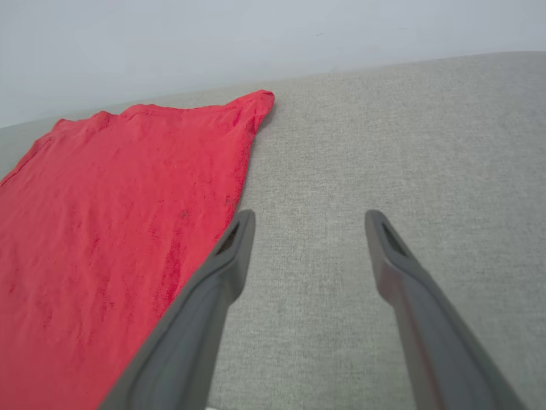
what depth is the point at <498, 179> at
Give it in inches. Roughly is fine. 8 in
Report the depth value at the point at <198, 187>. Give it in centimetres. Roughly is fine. 27 cm
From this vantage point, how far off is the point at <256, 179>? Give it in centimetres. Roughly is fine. 26 cm
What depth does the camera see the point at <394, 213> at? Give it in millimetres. 201 mm
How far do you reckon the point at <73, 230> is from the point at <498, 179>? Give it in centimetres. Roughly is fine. 38 cm
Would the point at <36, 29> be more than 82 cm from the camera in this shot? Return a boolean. false
